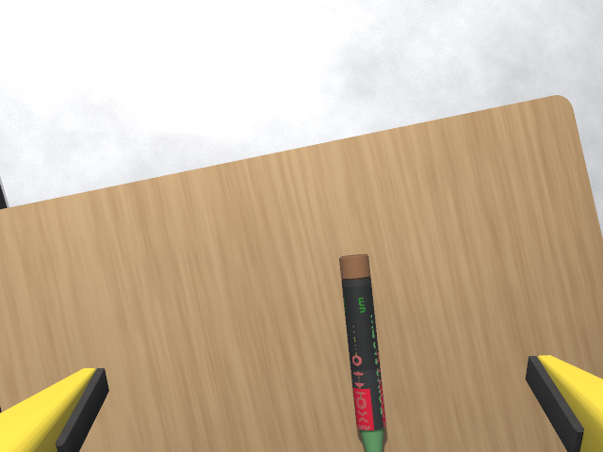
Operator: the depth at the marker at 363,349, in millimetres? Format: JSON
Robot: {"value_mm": 340}
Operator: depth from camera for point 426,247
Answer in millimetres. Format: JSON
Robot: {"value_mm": 366}
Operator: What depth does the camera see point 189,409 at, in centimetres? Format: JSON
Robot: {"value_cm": 34.4}
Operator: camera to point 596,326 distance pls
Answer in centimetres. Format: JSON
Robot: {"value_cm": 37.9}
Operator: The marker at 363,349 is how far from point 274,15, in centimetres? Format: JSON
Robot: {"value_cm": 22.1}
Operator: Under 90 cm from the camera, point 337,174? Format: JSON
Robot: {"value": true}
